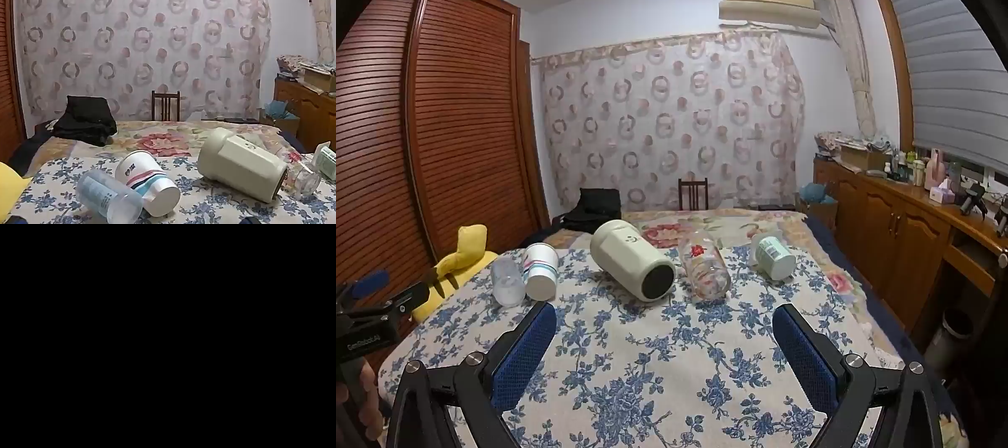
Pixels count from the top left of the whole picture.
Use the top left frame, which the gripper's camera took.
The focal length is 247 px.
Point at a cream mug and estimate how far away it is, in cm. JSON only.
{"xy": [241, 164], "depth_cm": 34.7}
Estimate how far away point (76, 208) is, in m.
0.356
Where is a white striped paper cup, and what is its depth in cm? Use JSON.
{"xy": [147, 186], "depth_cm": 33.0}
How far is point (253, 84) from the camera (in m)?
2.058
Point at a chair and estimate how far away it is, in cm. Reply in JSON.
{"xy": [165, 106], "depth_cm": 219.8}
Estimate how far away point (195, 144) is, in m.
1.252
